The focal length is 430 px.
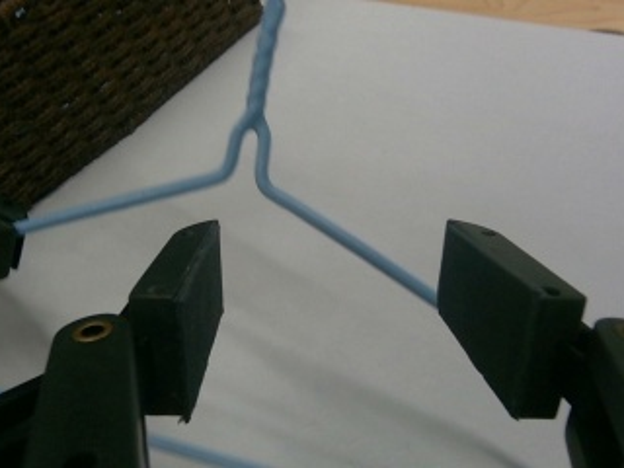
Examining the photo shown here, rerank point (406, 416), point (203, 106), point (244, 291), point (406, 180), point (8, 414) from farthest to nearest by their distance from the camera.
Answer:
point (203, 106), point (406, 180), point (244, 291), point (406, 416), point (8, 414)

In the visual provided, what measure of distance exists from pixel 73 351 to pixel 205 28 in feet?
1.22

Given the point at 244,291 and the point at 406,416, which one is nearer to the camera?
the point at 406,416

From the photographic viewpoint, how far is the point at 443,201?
0.824 feet

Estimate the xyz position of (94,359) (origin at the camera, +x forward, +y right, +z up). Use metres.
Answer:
(0.059, -0.031, -0.018)

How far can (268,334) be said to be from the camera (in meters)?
0.22

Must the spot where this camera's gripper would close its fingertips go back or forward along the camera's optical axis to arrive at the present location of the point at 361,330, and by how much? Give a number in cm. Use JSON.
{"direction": "forward", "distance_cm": 10.3}

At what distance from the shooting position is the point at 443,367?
0.20 metres

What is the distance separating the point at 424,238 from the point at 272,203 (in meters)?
0.10

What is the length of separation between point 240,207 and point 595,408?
0.23 m

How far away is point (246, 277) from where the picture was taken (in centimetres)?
24.7

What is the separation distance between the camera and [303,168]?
0.29 meters

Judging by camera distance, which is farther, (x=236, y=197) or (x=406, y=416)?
(x=236, y=197)

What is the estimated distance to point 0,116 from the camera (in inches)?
10.99

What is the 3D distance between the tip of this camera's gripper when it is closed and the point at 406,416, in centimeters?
11.3

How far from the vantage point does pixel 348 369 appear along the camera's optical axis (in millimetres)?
205

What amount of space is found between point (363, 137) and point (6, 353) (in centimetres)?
26.6

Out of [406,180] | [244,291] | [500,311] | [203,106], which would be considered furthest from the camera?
[203,106]

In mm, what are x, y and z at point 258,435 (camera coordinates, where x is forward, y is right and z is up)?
(195, -25, -94)

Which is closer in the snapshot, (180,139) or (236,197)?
(236,197)

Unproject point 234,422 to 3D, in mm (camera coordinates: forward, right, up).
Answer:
(201, -37, -90)

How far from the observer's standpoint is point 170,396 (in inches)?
2.82

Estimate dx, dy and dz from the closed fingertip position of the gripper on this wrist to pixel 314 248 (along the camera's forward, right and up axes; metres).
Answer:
(0.136, -0.002, -0.002)

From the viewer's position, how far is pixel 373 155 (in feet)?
0.93

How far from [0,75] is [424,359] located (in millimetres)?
314

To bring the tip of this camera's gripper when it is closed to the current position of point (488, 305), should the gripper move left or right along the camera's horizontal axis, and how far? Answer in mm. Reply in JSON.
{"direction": "right", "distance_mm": 33}

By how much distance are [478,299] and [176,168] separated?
0.884 feet
